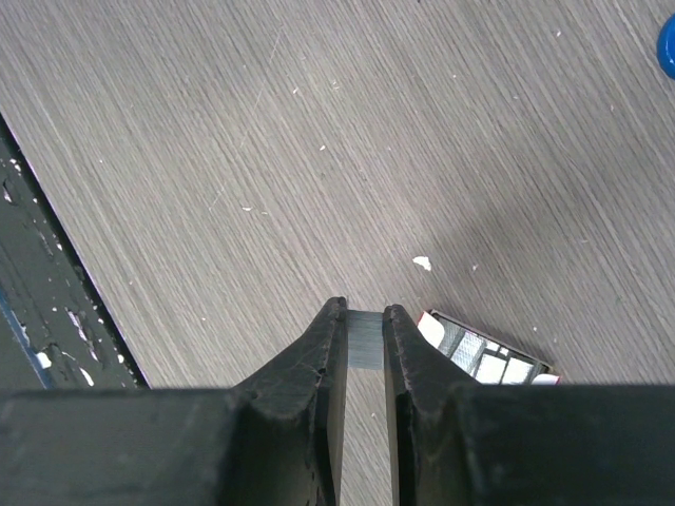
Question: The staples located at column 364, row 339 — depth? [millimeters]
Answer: Roughly 148 millimeters.

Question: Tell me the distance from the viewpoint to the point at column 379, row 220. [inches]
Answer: Roughly 9.7 inches.

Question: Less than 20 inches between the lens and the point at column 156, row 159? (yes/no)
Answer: Yes.

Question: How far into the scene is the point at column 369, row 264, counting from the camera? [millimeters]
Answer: Roughly 251 millimeters.

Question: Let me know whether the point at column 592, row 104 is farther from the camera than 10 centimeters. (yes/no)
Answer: Yes.

